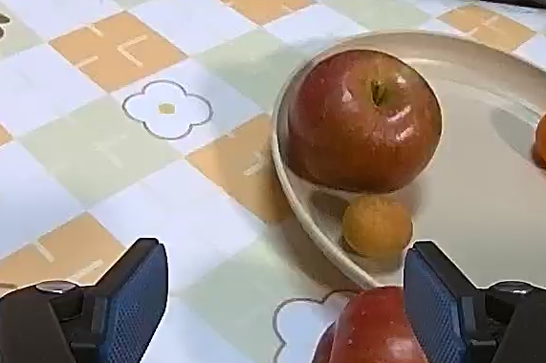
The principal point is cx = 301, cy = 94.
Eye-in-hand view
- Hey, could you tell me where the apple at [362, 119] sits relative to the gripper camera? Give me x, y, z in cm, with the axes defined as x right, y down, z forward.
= (3.3, 1.3, 29.0)
